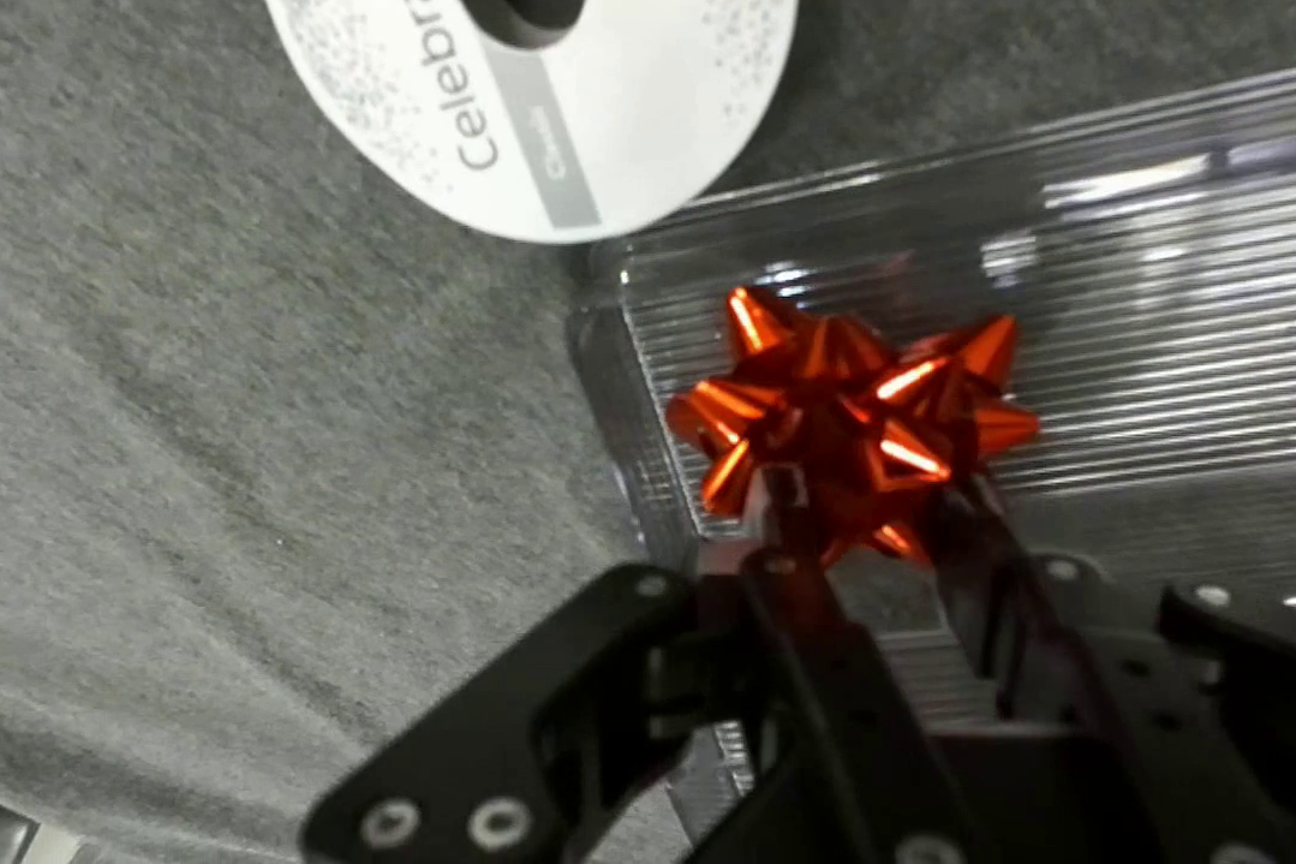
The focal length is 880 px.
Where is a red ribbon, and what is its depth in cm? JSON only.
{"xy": [849, 403], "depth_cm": 15.5}
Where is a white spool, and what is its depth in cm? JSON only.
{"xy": [537, 131], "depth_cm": 14.3}
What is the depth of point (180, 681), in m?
0.274
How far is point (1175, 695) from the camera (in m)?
0.093
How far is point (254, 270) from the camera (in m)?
0.188
